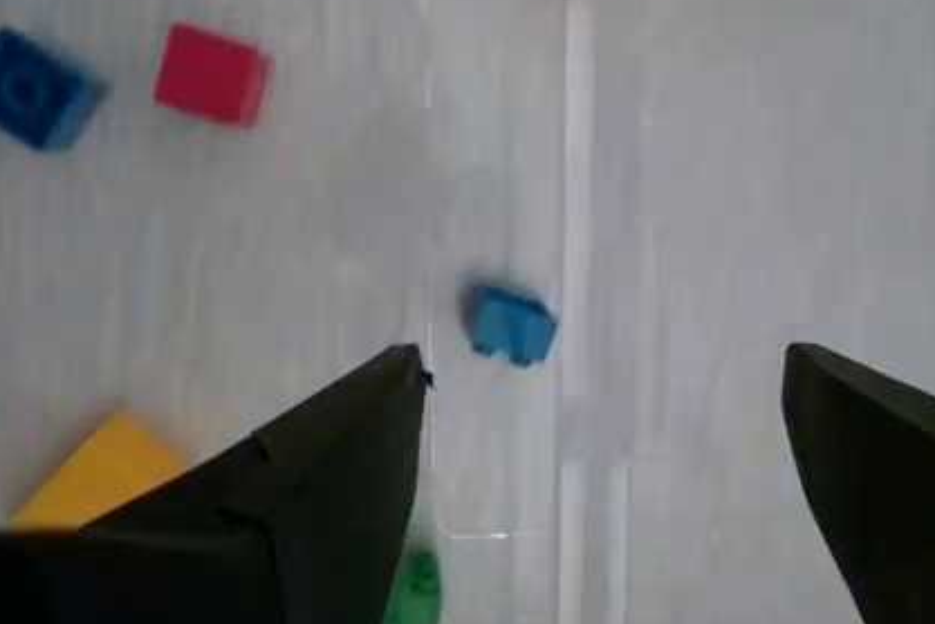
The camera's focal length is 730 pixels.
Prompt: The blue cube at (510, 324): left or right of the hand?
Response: left

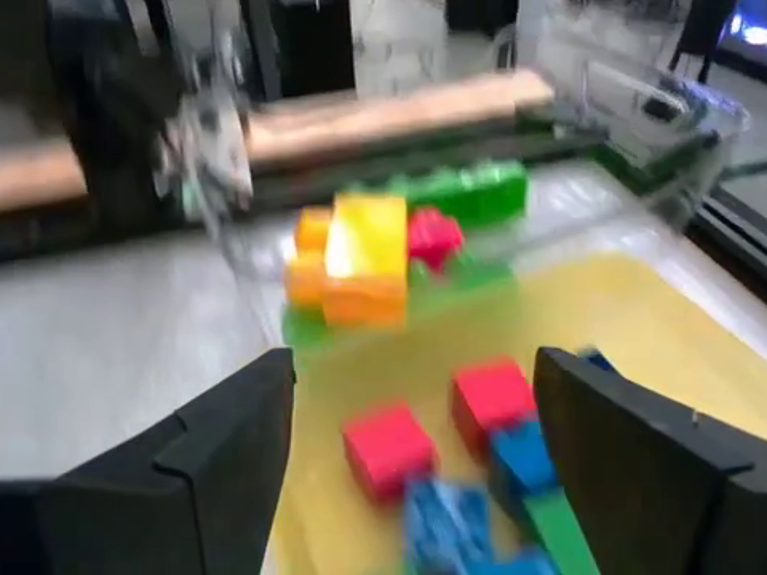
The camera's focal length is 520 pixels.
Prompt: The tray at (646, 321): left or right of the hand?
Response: right

